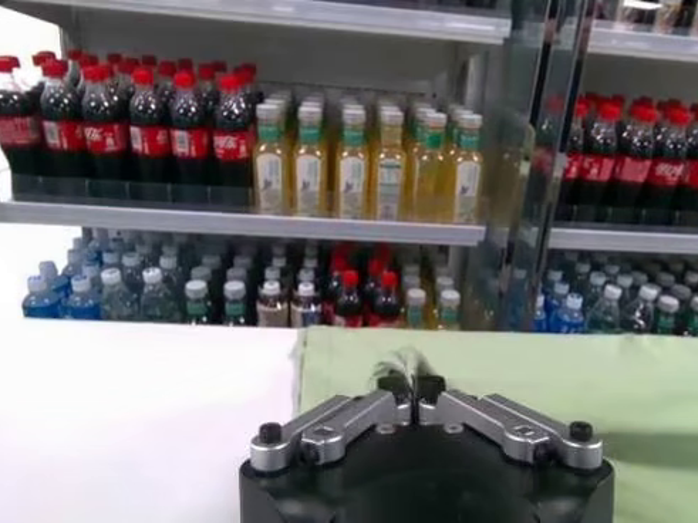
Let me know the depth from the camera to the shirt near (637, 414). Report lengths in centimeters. 29 centimeters
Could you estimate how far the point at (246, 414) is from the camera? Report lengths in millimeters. 276 millimeters
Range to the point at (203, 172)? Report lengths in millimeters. 856 millimeters
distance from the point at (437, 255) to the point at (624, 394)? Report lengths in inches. 32 inches
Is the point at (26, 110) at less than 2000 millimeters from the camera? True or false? true
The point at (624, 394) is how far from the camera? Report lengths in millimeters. 306 millimeters
